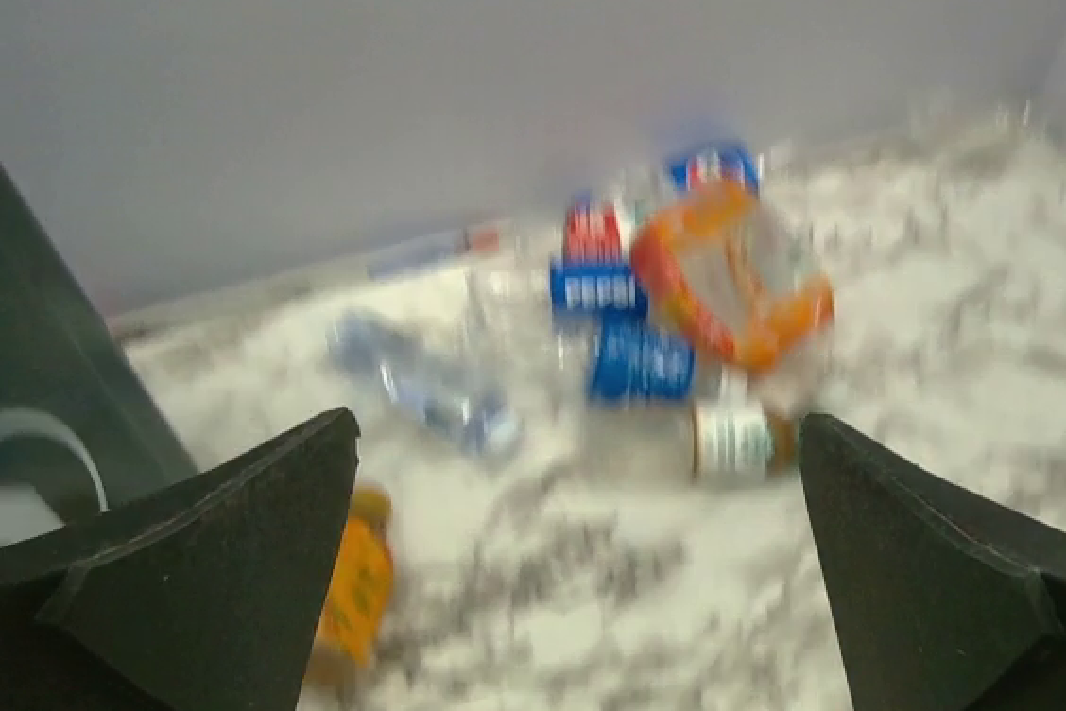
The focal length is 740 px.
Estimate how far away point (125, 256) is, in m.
0.588
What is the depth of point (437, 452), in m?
0.545
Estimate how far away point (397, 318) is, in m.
0.624
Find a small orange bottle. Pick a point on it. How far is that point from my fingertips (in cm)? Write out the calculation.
Where the fingertips would meet: at (577, 430), depth: about 14.9 cm
Small orange bottle: at (360, 590), depth: about 43.1 cm
Ahead = object depth - fingertip depth = 43.1 - 14.9 = 28.2 cm
Right of the fingertips: about -14.0 cm
Down from the fingertips: about 13.0 cm
Straight-line distance = sqrt(ahead^2 + right^2 + down^2) = sqrt(28.2^2 + (-14.0)^2 + 13.0^2) = 34.1 cm
